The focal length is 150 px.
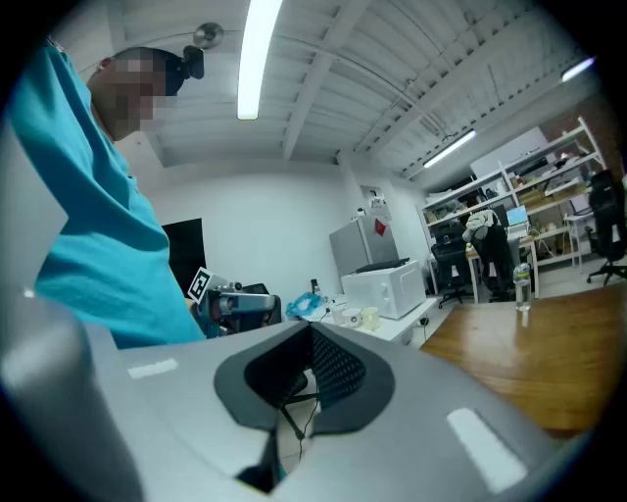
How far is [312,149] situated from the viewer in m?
2.247

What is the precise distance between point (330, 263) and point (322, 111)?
2086mm

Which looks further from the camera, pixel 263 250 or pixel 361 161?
pixel 361 161

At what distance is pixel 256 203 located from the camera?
1742 millimetres

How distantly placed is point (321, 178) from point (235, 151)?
1390mm

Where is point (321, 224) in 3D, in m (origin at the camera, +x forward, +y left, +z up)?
(1.998, -0.106, 0.327)

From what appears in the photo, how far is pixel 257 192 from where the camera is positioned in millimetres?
1776

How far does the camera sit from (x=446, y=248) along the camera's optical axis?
1708mm

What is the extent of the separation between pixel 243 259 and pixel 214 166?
136.3 centimetres

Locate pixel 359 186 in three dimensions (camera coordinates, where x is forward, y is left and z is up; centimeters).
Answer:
(219.0, -71.1, 96.8)

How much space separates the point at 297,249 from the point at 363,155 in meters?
2.219

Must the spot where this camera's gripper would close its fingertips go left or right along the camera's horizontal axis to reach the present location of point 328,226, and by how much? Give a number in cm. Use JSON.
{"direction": "right", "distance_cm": 20.9}

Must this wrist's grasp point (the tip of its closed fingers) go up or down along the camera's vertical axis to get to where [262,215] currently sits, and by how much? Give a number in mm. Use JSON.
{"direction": "up", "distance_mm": 455}

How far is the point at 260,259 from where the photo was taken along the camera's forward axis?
1.634 metres

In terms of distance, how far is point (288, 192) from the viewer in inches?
75.81

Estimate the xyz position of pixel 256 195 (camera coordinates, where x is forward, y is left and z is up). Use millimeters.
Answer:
(1762, 738, 669)

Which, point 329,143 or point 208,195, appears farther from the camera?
point 329,143

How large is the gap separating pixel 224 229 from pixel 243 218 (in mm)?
258

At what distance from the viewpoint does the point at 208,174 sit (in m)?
1.590

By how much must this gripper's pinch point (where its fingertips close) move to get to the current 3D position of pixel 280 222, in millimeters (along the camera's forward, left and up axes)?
(1694, 408, 376)

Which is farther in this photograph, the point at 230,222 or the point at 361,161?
the point at 361,161

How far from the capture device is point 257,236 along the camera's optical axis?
1.670m

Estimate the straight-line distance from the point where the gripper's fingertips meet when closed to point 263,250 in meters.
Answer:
1.662

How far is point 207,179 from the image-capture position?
1.574 m

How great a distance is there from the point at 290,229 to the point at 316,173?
106.8 centimetres
